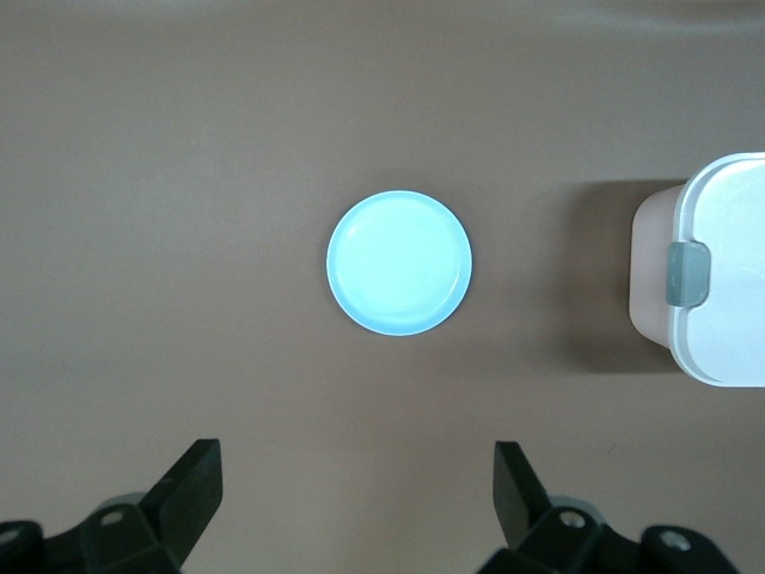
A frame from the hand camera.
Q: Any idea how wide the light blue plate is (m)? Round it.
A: 0.18 meters
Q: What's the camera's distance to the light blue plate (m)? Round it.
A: 0.60 meters
